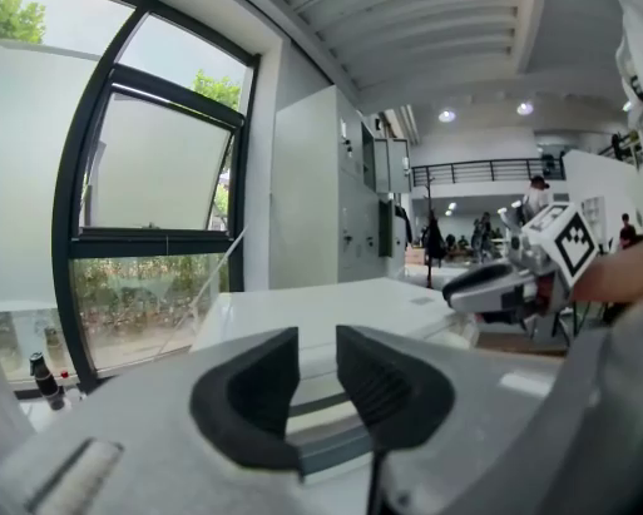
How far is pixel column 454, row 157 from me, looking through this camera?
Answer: 5.21 m
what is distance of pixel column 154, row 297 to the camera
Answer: 0.81 m
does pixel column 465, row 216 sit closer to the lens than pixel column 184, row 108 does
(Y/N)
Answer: N
